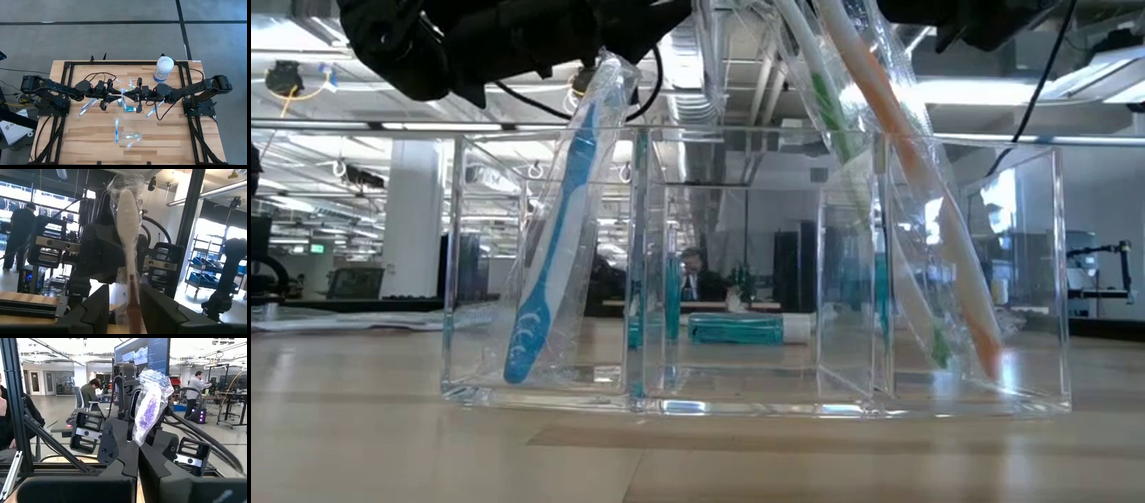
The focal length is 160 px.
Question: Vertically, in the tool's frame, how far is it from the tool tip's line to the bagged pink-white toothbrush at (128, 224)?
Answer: 4.1 centimetres up.

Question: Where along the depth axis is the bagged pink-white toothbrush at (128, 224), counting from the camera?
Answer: Roughly 11.0 centimetres.

